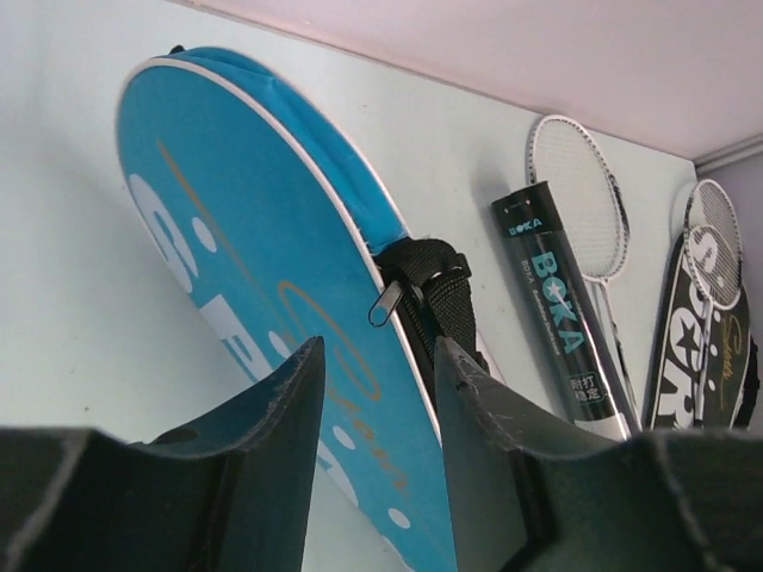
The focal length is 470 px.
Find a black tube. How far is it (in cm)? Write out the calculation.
Location: (541, 259)
Edges: (540, 326), (591, 307)
Size in the image = √((591 - 540)² + (326 - 307)²) = 54 px
Actual size ≈ 5.9 cm
Distance = focal length × actual size / size in the image = 470 × 5.9 / 54 = 51.4 cm
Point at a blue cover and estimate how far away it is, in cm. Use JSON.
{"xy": [264, 209], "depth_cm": 20.1}
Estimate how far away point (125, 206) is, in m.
0.35
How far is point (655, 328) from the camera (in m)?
0.69
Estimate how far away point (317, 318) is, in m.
0.22
